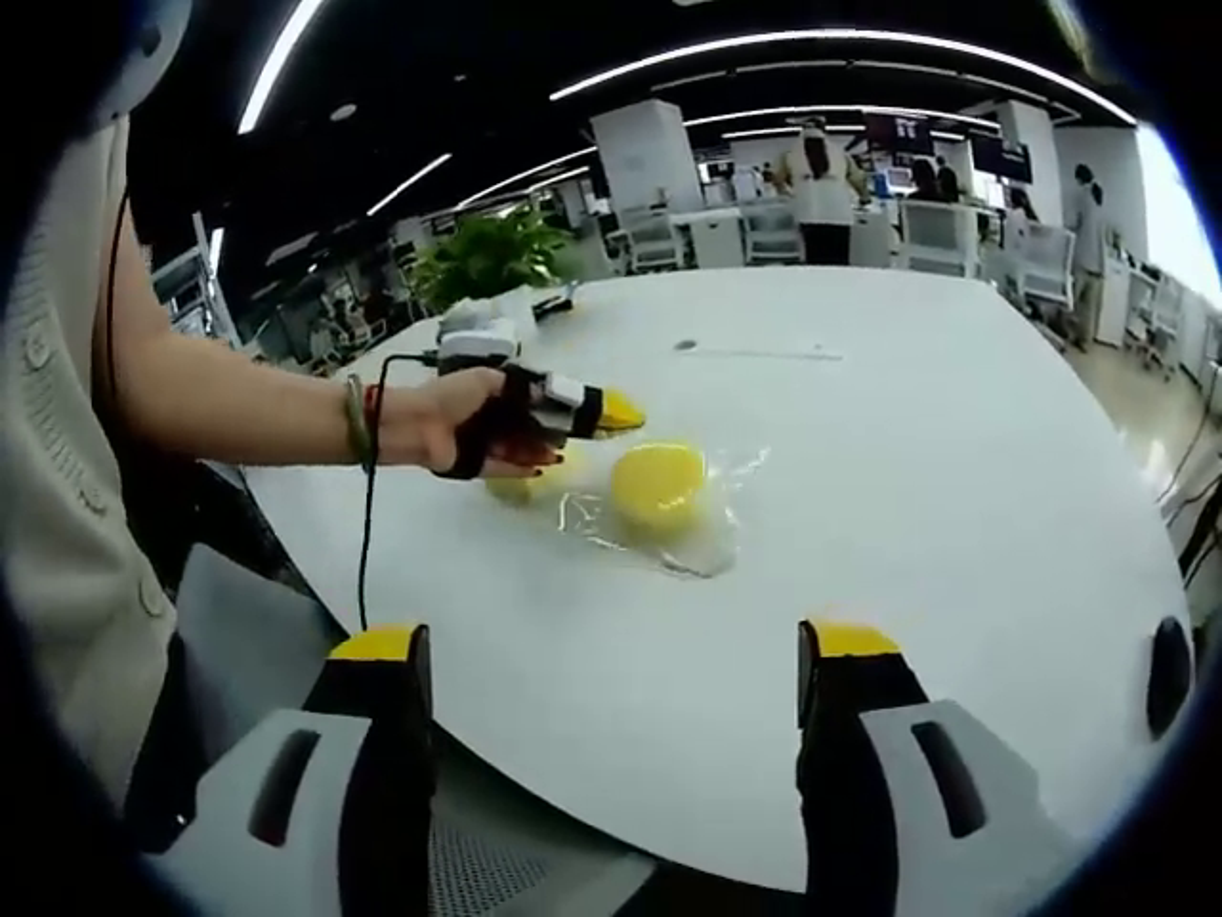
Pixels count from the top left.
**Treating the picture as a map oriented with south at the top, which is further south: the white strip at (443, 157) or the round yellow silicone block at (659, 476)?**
the white strip

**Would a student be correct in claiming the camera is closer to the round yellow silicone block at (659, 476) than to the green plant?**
yes

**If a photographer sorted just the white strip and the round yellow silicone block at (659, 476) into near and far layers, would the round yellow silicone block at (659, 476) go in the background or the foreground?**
the foreground

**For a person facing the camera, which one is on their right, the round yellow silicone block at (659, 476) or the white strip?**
the white strip

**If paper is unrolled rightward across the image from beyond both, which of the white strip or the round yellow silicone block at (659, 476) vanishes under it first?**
the white strip

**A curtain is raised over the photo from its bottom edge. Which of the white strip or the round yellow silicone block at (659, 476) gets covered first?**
the round yellow silicone block

